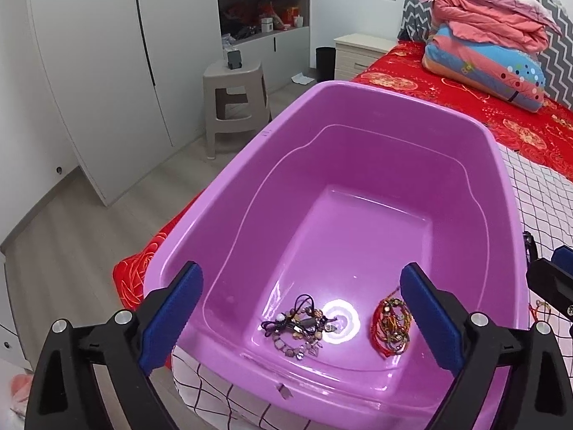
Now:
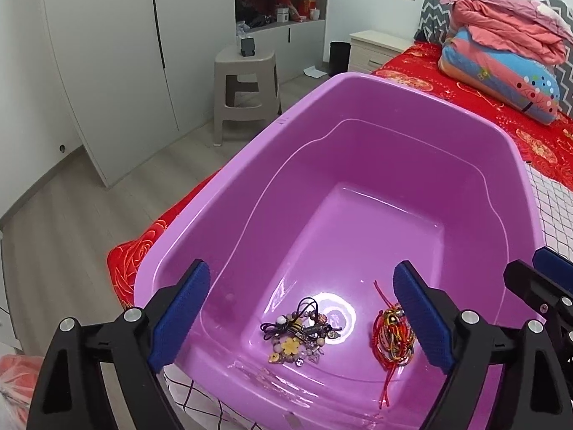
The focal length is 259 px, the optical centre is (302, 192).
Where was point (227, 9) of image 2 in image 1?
[211, 23]
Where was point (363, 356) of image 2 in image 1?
[362, 347]
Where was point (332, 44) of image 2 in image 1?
[318, 50]
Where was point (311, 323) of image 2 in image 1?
[308, 318]
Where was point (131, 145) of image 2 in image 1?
[127, 164]
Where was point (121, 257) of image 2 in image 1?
[126, 271]
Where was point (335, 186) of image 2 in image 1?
[324, 189]
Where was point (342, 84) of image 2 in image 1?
[322, 92]
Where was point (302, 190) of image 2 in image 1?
[292, 195]
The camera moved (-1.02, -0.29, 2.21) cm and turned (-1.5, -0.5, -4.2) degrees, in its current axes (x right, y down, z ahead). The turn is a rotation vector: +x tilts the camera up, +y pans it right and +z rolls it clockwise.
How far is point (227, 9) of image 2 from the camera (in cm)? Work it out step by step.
Same point in image 1: (211, 23)
Lens distortion: too large to triangulate
Depth ~ 114.5 cm
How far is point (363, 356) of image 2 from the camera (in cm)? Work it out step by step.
Same point in image 1: (362, 347)
Lens distortion: too large to triangulate
Depth ~ 24.8 cm
